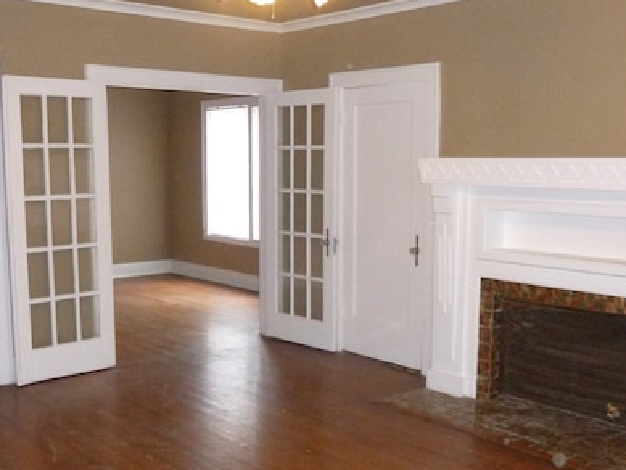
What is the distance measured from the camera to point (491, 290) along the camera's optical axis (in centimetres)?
472

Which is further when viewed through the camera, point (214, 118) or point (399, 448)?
point (214, 118)

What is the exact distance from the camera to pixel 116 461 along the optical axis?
12.4 ft

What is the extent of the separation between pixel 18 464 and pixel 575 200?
3257 mm

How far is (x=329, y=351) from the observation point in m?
6.11

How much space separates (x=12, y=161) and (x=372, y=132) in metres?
2.58

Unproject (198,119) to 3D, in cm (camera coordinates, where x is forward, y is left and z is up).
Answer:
(972, 146, 146)

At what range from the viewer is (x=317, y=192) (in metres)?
6.16

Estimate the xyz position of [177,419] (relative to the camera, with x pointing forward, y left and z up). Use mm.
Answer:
(4435, 801, -1092)

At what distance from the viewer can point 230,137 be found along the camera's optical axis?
9401mm

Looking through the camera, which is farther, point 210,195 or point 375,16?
point 210,195

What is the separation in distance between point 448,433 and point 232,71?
3372 millimetres

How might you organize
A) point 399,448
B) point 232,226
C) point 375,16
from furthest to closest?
point 232,226 > point 375,16 > point 399,448

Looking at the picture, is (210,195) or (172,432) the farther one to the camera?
(210,195)

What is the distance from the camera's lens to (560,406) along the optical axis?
4.55 meters

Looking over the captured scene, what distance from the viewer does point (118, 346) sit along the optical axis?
6.21 metres

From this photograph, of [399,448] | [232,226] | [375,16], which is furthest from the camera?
[232,226]

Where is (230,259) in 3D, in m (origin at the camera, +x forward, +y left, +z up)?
(9.36, 1.01, -0.31)

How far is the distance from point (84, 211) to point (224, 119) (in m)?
4.29

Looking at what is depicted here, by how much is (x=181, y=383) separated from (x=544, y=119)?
2.91 metres

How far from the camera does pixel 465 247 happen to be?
4.83 m

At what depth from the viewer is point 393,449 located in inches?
159

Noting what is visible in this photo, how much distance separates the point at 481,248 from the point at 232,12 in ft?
8.60
